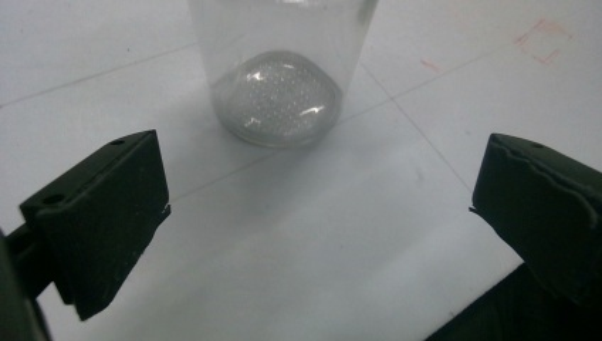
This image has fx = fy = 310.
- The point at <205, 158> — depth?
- Around 15.6 centimetres
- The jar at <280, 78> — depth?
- Around 17.6 centimetres
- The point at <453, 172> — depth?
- Around 16.4 centimetres
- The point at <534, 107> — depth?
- Around 19.1 centimetres
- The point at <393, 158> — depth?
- Around 16.5 centimetres
